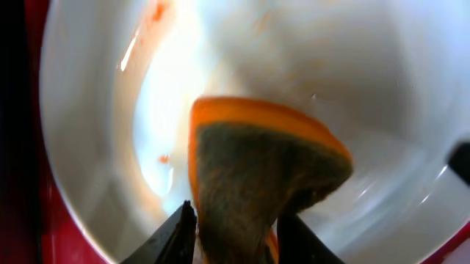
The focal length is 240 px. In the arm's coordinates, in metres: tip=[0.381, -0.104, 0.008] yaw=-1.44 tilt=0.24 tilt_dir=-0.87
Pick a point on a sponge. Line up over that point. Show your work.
Sponge: pixel (256, 169)
Going straight down, the gripper lands at: (233, 216)
Offset right in the picture ~ 0.010 m
Offset up in the picture ~ 0.019 m
Picture right, in the arm's axes = (cos(yaw), sin(yaw)) = (cos(-1.44), sin(-1.44)) = (0.130, -0.991)
Picture up, in the arm's axes = (-sin(yaw), cos(yaw)) = (0.991, 0.130)
Move = offset right * picture right + offset up * picture up = 0.010 * (0.130, -0.991) + 0.019 * (0.991, 0.130) = (0.020, -0.007) m
Goal = tip + move = (0.381, -0.104) + (0.020, -0.007) = (0.401, -0.111) m
Distance to move = sqrt(0.020**2 + (-0.007)**2) = 0.021 m
Lined up before moving (within 0.02 m)? 0.021 >= 0.02, so no
